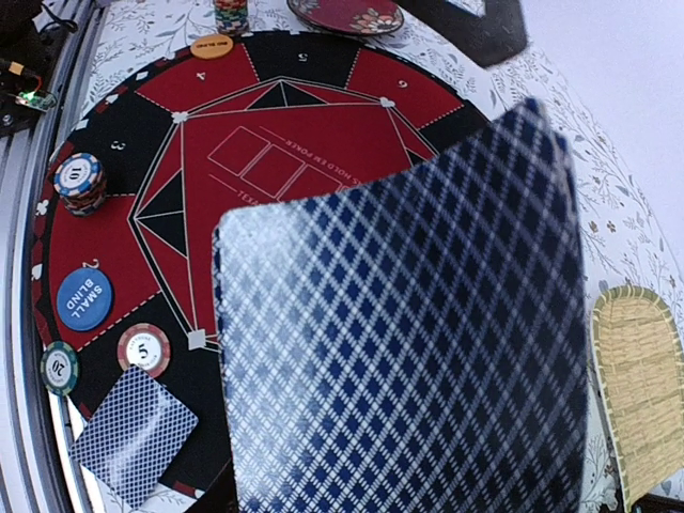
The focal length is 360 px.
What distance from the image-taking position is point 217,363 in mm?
225

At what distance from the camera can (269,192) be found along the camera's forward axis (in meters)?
0.285

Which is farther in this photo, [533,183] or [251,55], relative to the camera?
[251,55]

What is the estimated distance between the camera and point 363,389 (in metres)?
0.053

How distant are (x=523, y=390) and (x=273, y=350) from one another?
0.127ft

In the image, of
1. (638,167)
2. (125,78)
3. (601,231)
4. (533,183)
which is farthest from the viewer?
(638,167)

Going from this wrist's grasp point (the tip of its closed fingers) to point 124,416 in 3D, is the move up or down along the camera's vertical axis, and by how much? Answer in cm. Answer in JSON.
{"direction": "down", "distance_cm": 5.3}

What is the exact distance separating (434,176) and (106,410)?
24.2 centimetres

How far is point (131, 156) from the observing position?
0.274m

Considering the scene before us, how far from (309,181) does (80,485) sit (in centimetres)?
30.0

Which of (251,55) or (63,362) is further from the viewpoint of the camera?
(251,55)

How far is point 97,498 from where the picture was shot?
170 millimetres

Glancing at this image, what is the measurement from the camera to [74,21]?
33.5cm

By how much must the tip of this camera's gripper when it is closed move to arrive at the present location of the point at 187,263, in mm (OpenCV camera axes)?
(-115, -46, 155)

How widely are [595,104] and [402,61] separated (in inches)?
13.54

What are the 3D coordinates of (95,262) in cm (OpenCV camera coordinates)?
(-18.8, 0.6, 23.2)

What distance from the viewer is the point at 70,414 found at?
0.189 meters

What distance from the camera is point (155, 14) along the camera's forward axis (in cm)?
36.6

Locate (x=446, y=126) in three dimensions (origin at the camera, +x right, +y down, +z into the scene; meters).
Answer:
(0.109, -0.136, 0.361)

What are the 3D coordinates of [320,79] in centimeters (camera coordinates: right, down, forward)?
(-2.5, -18.4, 35.3)

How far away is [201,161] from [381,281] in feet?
0.898

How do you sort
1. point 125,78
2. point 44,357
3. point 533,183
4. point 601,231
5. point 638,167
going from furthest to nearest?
point 638,167
point 601,231
point 125,78
point 44,357
point 533,183

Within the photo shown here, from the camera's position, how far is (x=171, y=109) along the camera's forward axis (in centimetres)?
30.2

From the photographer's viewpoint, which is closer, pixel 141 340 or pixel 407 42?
pixel 141 340

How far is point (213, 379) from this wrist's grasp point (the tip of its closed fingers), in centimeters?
15.7

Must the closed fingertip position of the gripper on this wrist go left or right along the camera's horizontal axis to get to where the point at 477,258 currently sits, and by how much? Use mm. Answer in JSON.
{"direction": "right", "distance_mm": 17}

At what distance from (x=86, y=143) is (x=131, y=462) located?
273mm
